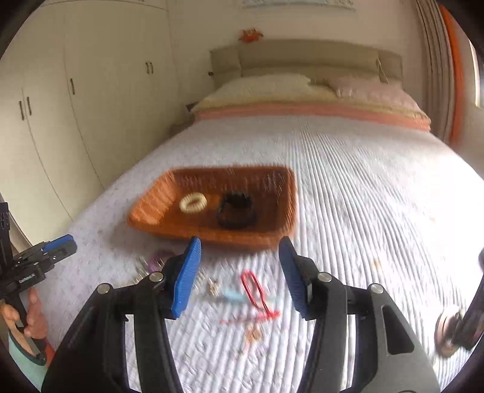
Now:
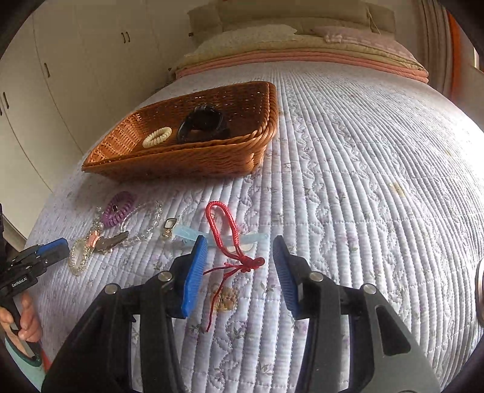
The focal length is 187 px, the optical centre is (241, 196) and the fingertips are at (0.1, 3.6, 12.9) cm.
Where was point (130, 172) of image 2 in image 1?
[173, 236]
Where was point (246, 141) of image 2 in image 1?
[275, 236]
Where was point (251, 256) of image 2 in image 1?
[272, 310]
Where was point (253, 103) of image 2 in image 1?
[276, 189]
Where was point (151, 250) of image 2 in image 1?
[199, 301]
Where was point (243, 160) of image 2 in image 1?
[268, 242]
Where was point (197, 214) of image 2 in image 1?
[233, 278]
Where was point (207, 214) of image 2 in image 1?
[242, 280]
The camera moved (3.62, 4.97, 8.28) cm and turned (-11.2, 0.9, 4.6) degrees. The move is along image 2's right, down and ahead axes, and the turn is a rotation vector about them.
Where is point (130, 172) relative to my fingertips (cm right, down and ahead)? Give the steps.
Same point in image 1: (173, 236)
Lens distortion: too large to triangulate
Depth ≈ 21.3 cm
Right of the camera ≈ -14.5 cm
Down from the camera ≈ -3.2 cm
From the fingertips = (right, down, depth) - fingertips = (-14.5, -3.2, 21.3) - (0.1, 3.6, 12.9) = (-14.6, -6.8, 8.4) cm
If I closed now, would that point be between the fingertips? no
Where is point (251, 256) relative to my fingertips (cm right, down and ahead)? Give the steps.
Same point in image 1: (272, 310)
Lens distortion: too large to triangulate
Depth ≈ 14.2 cm
Right of the camera = (x - centre x) × depth / focal length = (251 - 241) × 14.2 / 187 = 0.8 cm
Down from the camera = (y - centre y) × depth / focal length = (256 - 196) × 14.2 / 187 = 4.6 cm
From the fingertips = (right, down, depth) - fingertips = (0.8, 4.6, 14.2) - (0.1, 3.6, 12.9) = (0.7, 1.0, 1.3) cm
If I closed now, would that point be between the fingertips? maybe
